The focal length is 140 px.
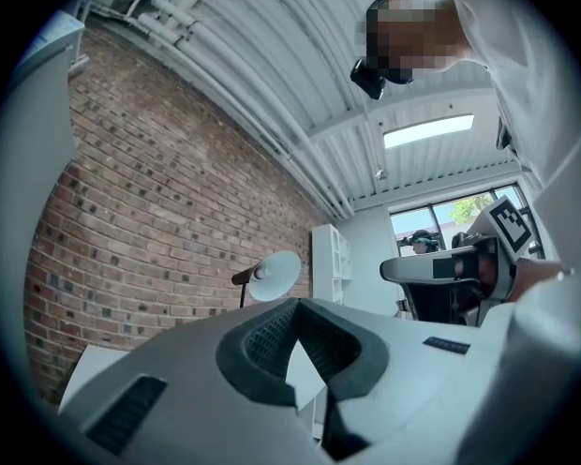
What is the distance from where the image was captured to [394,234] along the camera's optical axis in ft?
7.37

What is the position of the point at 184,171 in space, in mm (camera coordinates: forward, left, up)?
(705, 647, 367)

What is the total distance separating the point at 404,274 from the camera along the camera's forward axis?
0.11 metres

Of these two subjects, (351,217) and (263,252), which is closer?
(263,252)

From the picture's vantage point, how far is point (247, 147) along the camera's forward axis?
1.21 m

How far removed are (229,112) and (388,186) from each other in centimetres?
283.4

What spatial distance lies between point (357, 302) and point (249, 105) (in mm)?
3028

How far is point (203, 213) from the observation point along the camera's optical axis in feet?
2.60

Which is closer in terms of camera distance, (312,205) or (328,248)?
(328,248)

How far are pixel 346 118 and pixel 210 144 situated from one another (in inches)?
54.10

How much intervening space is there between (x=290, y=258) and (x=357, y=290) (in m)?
2.42

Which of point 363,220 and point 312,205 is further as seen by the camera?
point 363,220

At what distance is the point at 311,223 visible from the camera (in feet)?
6.57

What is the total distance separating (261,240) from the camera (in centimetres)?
116.4

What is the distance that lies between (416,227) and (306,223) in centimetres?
232.1

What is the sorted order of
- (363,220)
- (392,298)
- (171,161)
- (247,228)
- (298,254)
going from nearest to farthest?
(171,161), (247,228), (298,254), (392,298), (363,220)

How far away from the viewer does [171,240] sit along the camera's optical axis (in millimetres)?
613

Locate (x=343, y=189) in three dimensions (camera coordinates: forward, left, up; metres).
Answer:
(2.549, -1.016, 0.821)

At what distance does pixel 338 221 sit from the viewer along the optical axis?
2.95 m

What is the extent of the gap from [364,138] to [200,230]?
2.11m

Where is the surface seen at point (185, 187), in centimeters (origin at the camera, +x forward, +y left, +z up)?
(70.5, 62.1, 25.8)

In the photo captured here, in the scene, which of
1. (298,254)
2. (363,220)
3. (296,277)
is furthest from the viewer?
(363,220)

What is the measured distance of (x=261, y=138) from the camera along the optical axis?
4.519 ft
